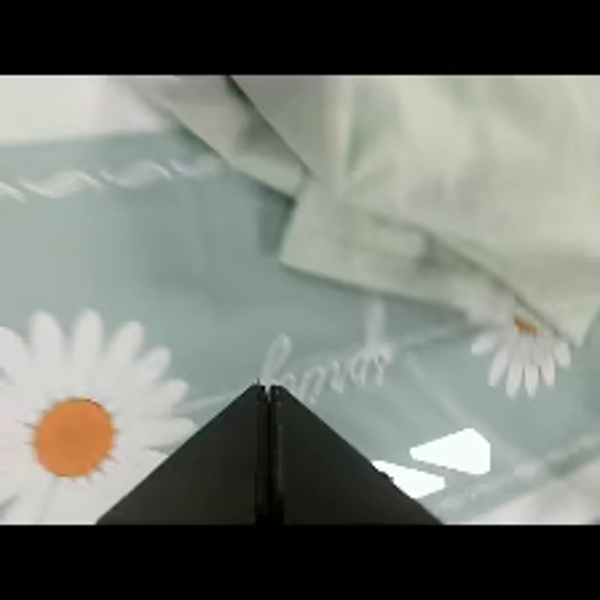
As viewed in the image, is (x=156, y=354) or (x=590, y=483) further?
(x=590, y=483)

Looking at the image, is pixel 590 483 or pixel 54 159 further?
pixel 590 483

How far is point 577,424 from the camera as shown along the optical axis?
478 millimetres

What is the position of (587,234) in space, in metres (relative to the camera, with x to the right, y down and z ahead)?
(0.219, -0.054, 0.456)

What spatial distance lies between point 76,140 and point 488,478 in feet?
1.109

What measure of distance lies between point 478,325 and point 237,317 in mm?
172

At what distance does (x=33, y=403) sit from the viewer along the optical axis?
0.290 m

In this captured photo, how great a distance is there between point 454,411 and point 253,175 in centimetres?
20.5

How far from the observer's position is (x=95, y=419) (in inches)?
11.97

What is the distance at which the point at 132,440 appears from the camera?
0.314 meters

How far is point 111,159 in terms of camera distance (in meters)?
0.291

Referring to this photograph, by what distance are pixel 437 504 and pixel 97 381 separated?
241 mm

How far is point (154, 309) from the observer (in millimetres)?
311

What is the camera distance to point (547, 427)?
0.462 meters

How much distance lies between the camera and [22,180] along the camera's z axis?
275 millimetres

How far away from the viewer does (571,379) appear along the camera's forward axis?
46.8cm

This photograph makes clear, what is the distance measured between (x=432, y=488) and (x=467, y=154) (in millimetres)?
213

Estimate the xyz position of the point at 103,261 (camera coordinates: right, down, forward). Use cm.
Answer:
(-8.1, -2.3, 29.6)

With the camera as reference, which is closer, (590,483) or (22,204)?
(22,204)

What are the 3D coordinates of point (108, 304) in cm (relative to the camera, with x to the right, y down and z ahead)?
(-8.0, -0.3, 30.0)

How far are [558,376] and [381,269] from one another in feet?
0.594
